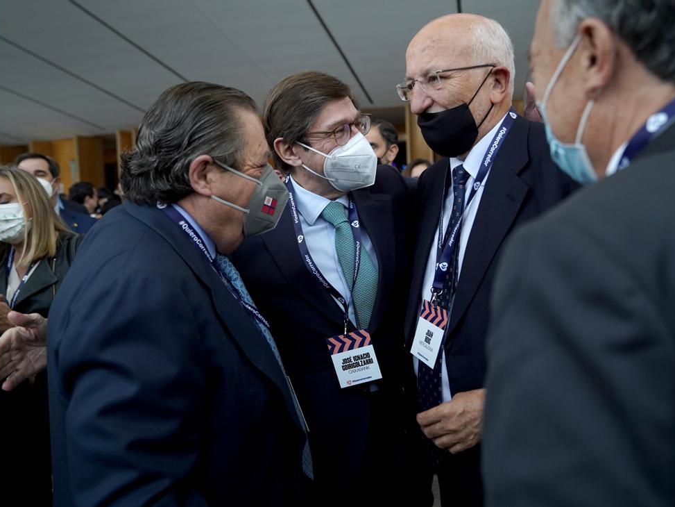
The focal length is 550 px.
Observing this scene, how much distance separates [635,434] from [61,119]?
10.2 metres

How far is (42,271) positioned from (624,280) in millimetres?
2811

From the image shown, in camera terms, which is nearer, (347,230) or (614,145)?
(614,145)

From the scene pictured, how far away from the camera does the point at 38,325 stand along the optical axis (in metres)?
1.71

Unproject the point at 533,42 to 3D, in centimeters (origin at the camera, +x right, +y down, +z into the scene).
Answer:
(30, -32, 82)

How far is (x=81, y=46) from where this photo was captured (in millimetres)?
6094

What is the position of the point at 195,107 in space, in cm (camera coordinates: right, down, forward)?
(-36, -37, 140)

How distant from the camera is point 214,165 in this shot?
1.44m

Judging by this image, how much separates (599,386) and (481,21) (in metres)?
1.46

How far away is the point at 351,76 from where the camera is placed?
715 cm

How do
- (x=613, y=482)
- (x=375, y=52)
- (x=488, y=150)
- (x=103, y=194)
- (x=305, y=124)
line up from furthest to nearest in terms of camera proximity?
(x=103, y=194), (x=375, y=52), (x=305, y=124), (x=488, y=150), (x=613, y=482)

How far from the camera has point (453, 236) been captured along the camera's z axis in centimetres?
161

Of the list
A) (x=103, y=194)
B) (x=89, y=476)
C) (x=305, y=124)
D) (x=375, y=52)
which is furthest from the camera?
(x=103, y=194)

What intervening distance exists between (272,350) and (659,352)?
110cm

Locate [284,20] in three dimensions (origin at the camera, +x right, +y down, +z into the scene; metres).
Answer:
(-0.51, -2.27, 5.39)

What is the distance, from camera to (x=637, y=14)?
24.0 inches

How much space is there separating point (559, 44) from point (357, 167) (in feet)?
4.14

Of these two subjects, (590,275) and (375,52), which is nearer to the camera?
(590,275)

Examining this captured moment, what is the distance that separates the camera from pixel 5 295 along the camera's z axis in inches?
108

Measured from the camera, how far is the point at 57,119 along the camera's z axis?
915cm

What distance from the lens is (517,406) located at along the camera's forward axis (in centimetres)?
54

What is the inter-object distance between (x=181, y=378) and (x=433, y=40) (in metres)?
1.23
